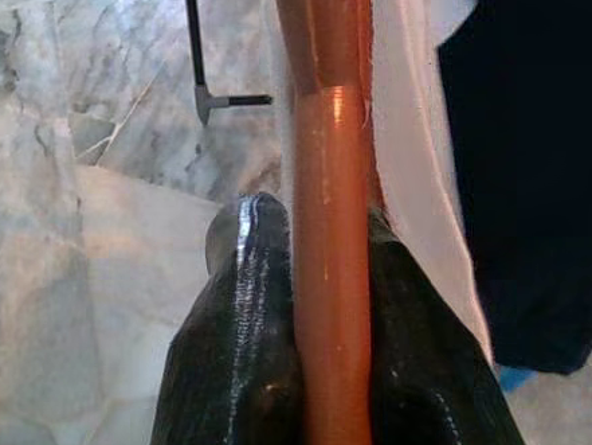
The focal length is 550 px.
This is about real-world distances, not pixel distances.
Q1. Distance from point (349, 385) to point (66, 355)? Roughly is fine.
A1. 78cm.

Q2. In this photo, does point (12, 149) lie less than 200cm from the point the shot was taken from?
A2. Yep.

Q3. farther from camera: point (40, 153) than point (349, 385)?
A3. Yep.

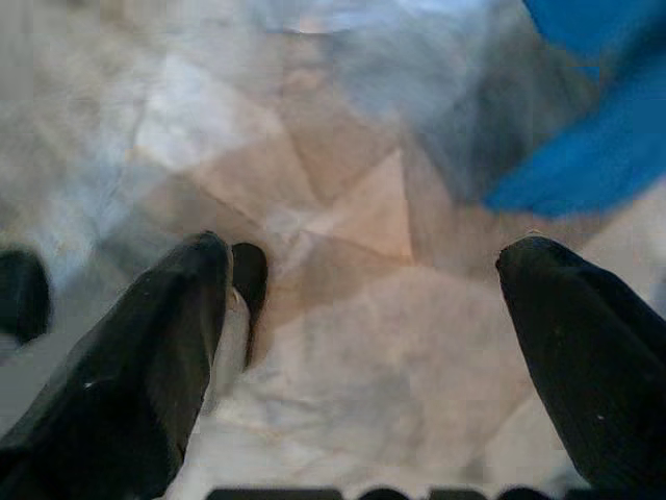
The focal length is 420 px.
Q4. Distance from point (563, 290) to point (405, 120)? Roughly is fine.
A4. 60cm.

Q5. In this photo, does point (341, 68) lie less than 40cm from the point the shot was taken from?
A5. Nope.

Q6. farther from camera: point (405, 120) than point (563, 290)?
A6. Yep.

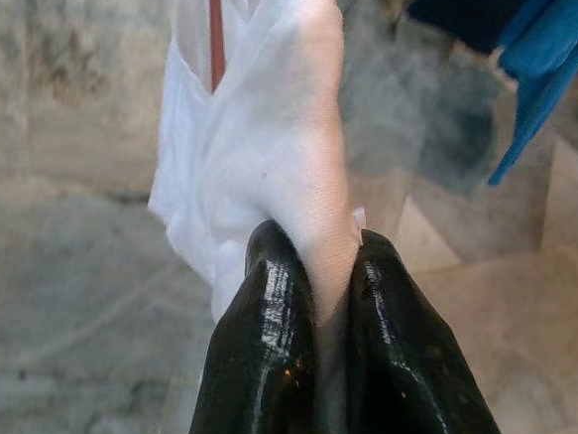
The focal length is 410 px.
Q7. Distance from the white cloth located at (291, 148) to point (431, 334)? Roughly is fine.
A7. 4cm.

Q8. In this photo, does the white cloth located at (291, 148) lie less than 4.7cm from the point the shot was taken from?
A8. Nope.

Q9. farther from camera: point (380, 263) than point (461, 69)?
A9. Nope.

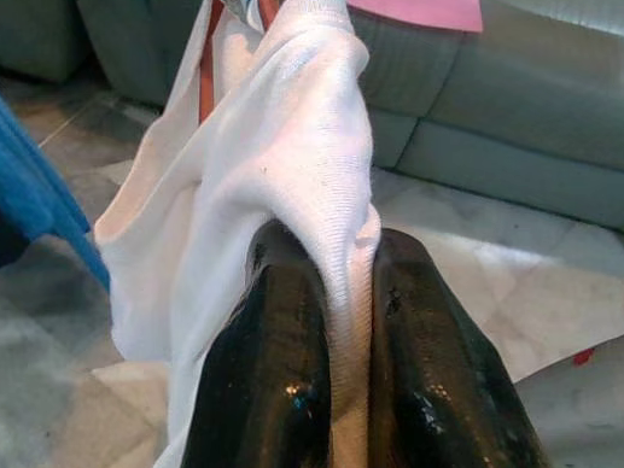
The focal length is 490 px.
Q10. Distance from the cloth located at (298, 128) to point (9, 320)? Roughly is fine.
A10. 93cm.

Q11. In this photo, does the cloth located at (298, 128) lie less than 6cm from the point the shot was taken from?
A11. Nope.

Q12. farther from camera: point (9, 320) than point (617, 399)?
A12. Yep.

